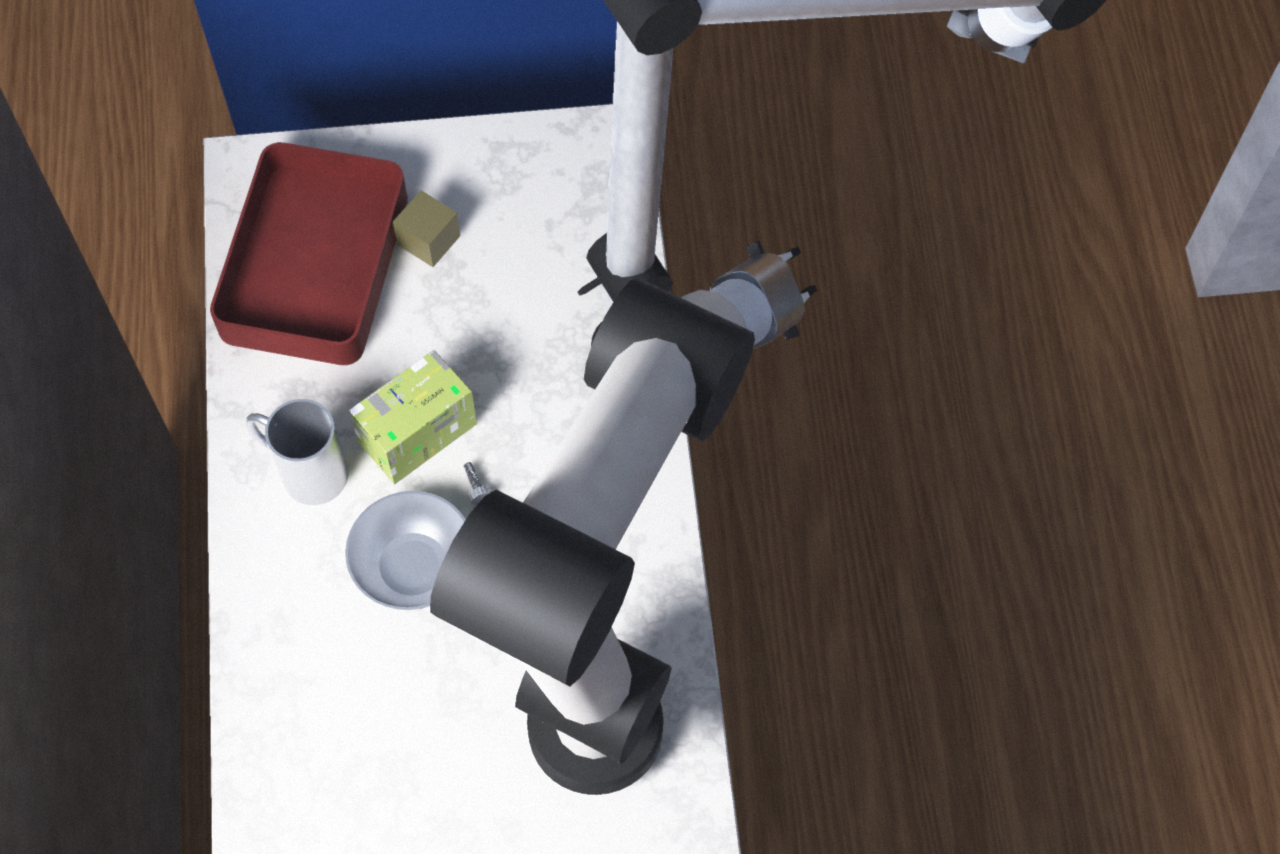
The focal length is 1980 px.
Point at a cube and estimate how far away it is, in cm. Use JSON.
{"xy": [427, 228], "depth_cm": 217.1}
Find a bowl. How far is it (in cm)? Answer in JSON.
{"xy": [401, 547], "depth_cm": 206.0}
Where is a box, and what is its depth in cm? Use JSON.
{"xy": [414, 416], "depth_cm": 203.8}
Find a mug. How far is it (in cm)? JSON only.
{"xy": [299, 440], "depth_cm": 208.7}
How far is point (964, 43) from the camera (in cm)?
337.1
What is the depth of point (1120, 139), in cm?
329.0
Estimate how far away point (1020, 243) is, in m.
3.203
